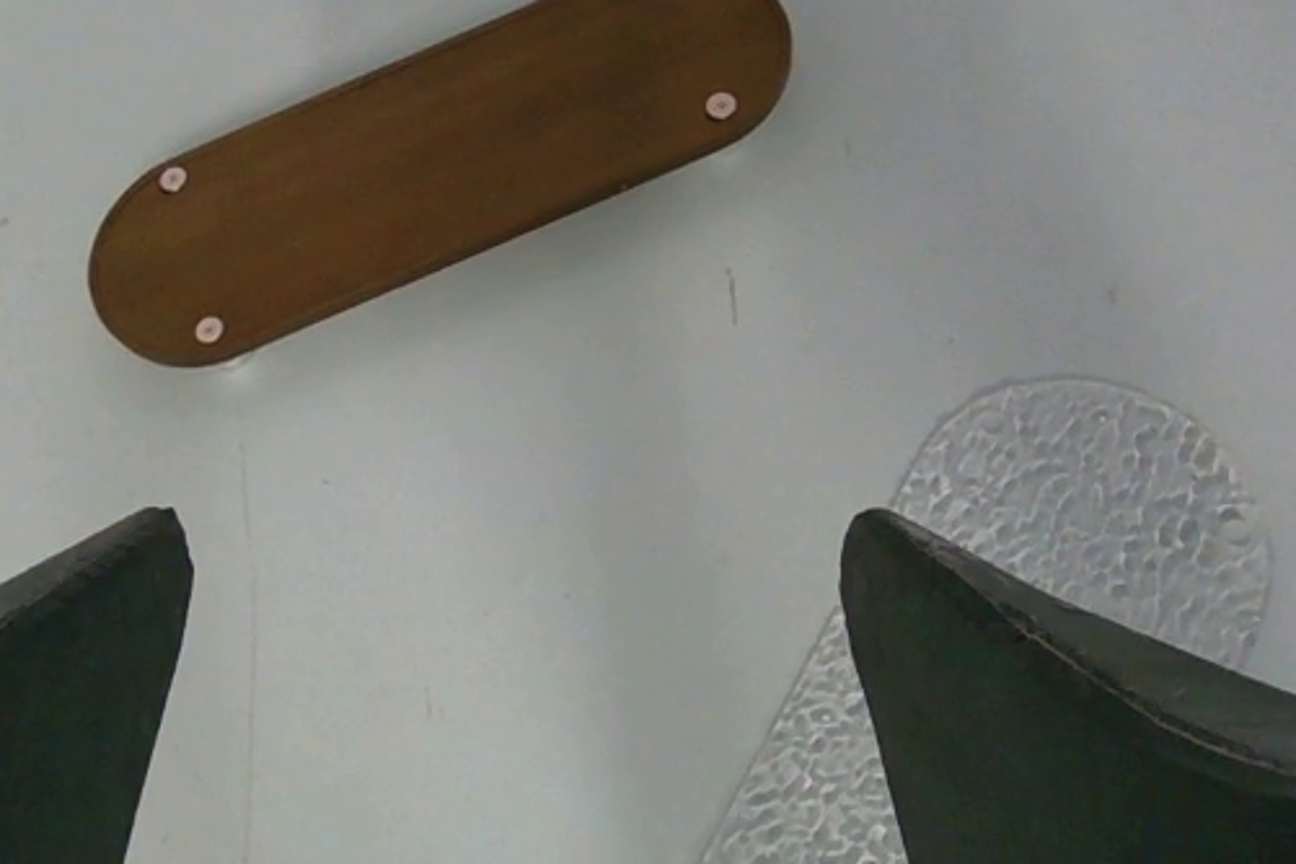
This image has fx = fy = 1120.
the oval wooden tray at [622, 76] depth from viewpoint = 45.3 cm
